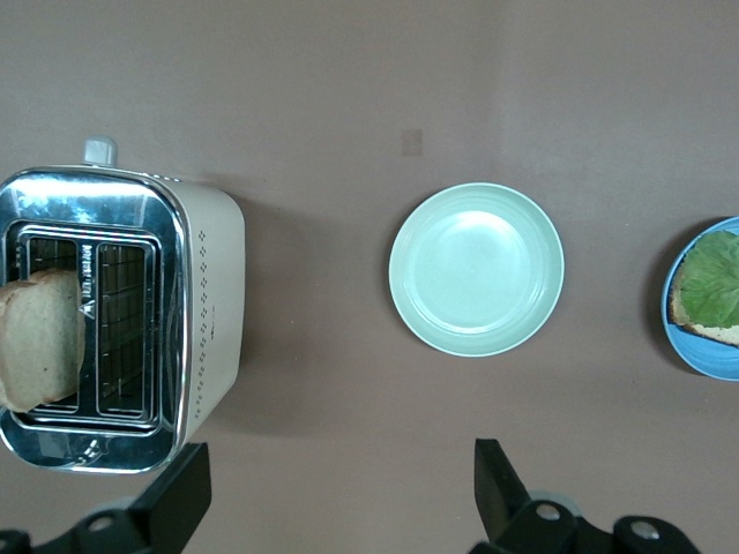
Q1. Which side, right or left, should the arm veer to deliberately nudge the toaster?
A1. Left

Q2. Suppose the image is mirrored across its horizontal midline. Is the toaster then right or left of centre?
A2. Left

